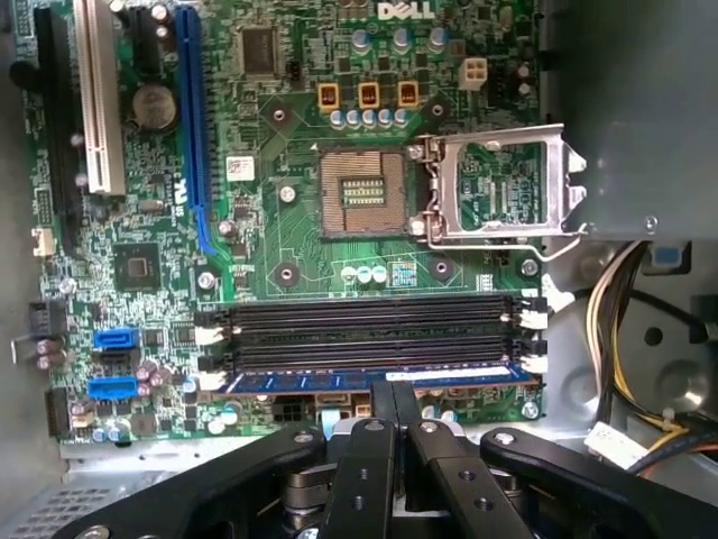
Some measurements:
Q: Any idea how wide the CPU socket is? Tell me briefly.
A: About 0.039 meters across.
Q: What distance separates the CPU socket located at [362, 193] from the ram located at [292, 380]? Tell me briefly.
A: Looks like 0.093 meters.
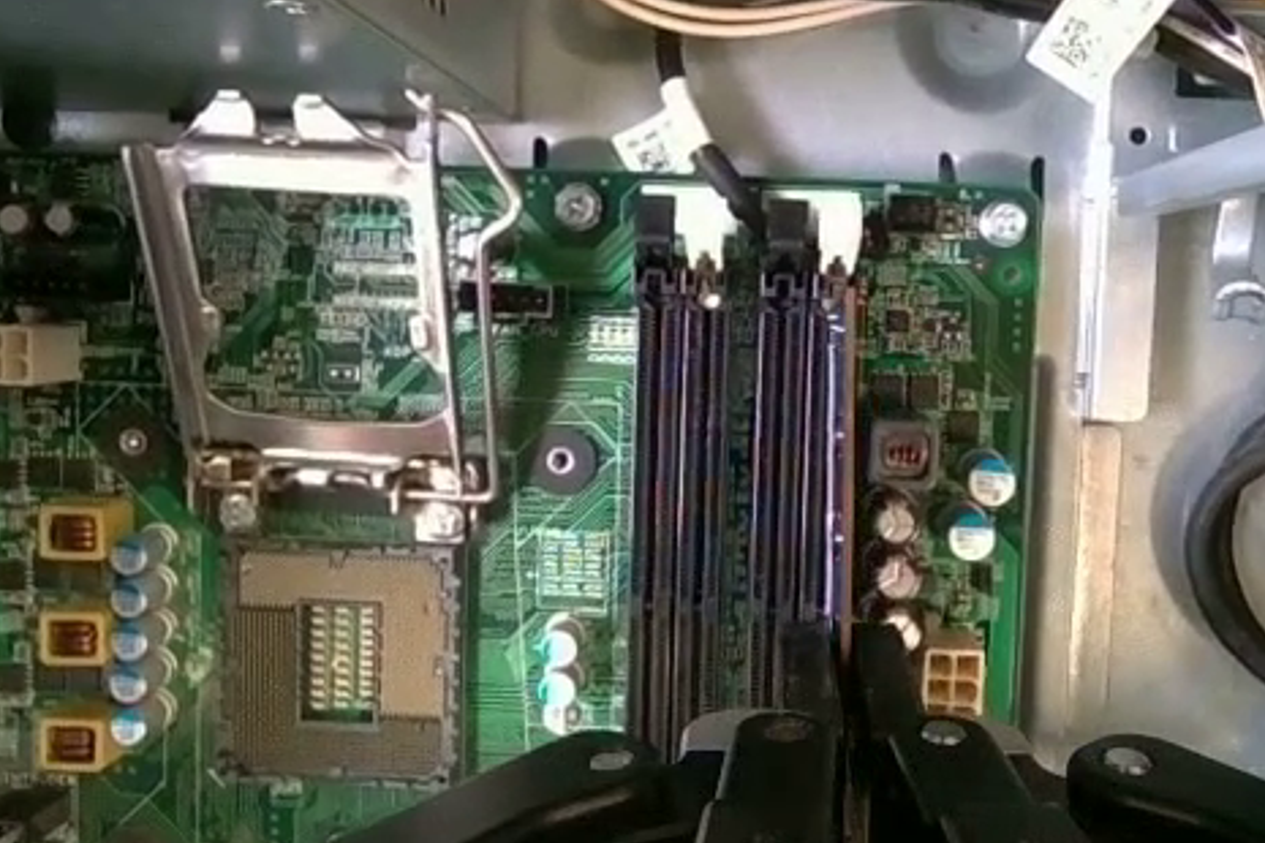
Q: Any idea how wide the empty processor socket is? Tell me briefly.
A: About 0.039 meters across.
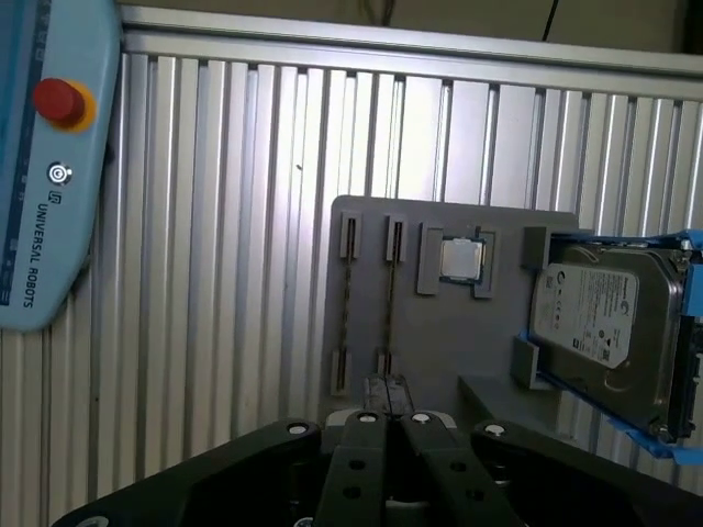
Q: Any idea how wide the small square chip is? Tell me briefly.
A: About 0.033 meters across.
